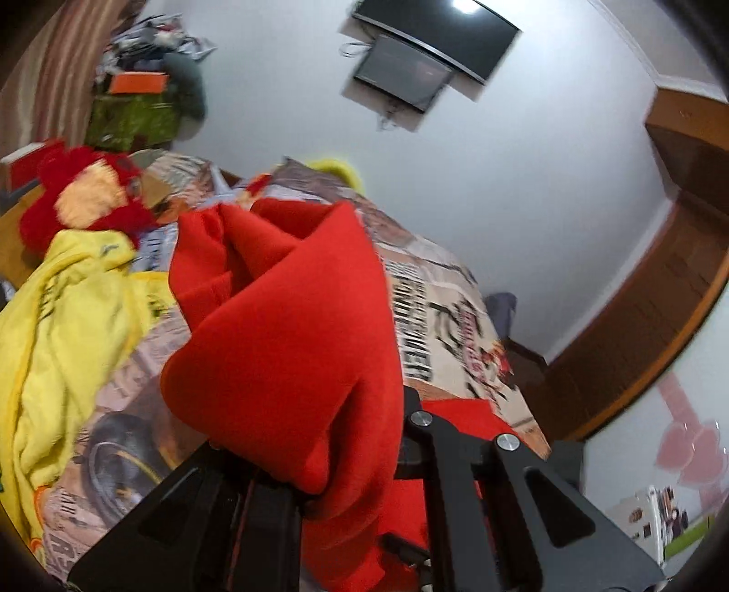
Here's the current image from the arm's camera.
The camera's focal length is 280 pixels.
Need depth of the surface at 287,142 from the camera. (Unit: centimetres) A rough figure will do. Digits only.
122
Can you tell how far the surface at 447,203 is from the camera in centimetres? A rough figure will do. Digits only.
137
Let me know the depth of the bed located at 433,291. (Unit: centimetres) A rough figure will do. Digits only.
61
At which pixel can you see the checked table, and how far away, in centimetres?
can't see any checked table
